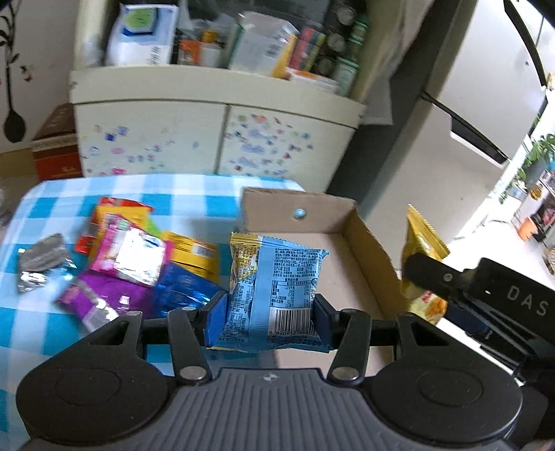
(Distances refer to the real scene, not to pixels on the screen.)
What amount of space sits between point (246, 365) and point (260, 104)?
0.392 metres

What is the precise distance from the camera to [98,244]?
24.9 cm

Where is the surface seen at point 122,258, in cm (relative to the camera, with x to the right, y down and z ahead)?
(-16.1, 2.4, 25.0)

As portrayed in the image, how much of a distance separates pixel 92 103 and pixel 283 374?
0.449 meters

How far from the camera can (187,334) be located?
7.9 cm

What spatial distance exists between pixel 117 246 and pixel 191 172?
0.824 feet

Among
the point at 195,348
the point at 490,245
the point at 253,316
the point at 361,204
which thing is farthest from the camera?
the point at 490,245

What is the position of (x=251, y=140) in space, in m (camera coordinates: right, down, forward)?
(-0.034, -0.176, 0.449)

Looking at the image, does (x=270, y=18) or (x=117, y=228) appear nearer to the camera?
(x=117, y=228)

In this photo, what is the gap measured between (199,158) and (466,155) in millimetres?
613

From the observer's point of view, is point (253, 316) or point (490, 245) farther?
point (490, 245)

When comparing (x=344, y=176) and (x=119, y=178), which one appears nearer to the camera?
(x=119, y=178)

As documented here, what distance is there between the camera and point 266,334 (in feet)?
0.438

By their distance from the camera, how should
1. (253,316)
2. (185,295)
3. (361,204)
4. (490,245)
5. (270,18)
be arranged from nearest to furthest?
(253,316) < (185,295) < (270,18) < (361,204) < (490,245)

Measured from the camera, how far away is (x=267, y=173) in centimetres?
51.6

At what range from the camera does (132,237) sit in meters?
0.263

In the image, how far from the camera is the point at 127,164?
1.332ft

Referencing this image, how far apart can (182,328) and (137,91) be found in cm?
39.0

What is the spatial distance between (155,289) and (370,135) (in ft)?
1.752

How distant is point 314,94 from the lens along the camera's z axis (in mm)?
409

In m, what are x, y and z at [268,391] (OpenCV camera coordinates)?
(0.000, 0.037, 0.055)

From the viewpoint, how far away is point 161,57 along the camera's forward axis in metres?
0.311

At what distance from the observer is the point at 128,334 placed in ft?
0.244
